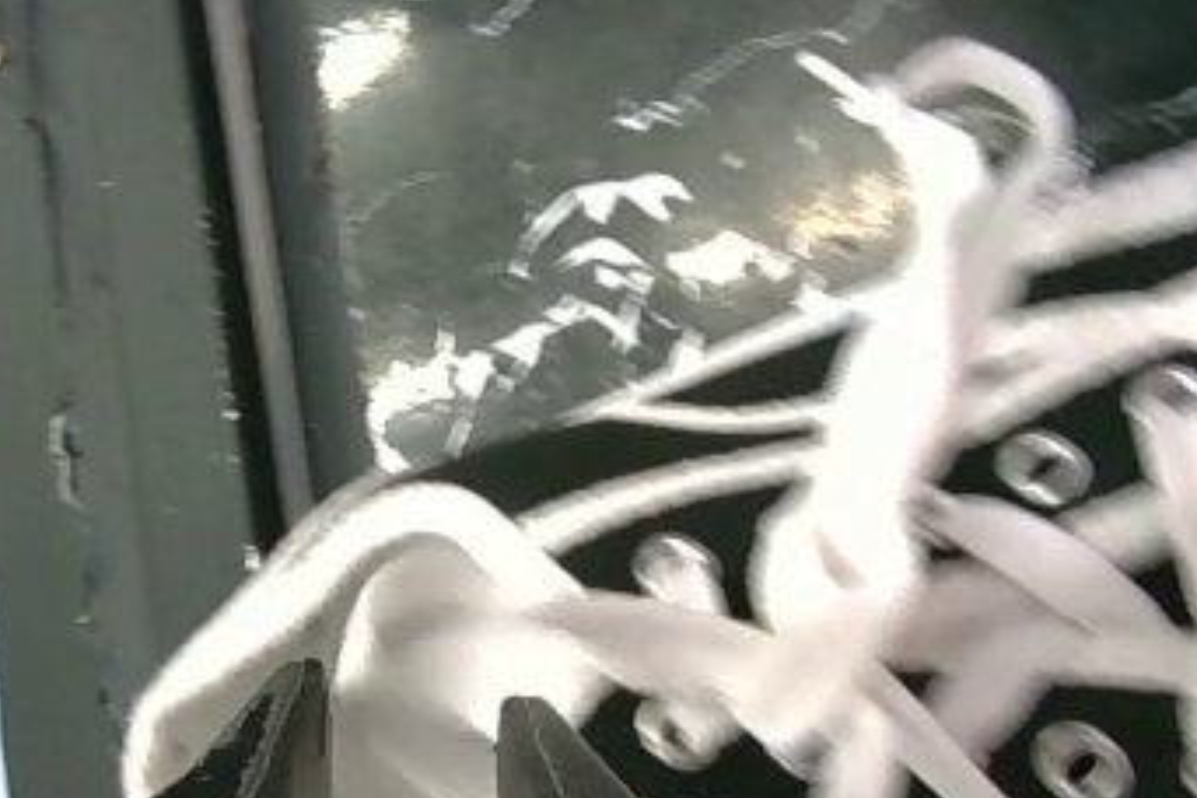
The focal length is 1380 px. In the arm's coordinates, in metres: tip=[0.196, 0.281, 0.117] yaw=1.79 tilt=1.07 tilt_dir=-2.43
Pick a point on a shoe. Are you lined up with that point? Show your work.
Shoe: at (1051, 582)
Spot straight below the gripper: (830, 667)
Offset right in the picture ≈ 0.053 m
Offset up in the picture ≈ 0.015 m
Picture right, in the arm's axes = (cos(yaw), sin(yaw)) = (cos(1.79), sin(1.79)) = (-0.217, 0.976)
Picture up, in the arm's axes = (-sin(yaw), cos(yaw)) = (-0.976, -0.217)
Move = offset right × picture right + offset up × picture up = 0.053 × (-0.217, 0.976) + 0.015 × (-0.976, -0.217) = (-0.026, 0.048) m
Target = tip + move = (0.196, 0.281) + (-0.026, 0.048) = (0.170, 0.329) m
Distance to move = √((-0.026)² + 0.048²) = 0.055 m
Lined up (within 0.02 m)? 0.055 ≥ 0.02, so no
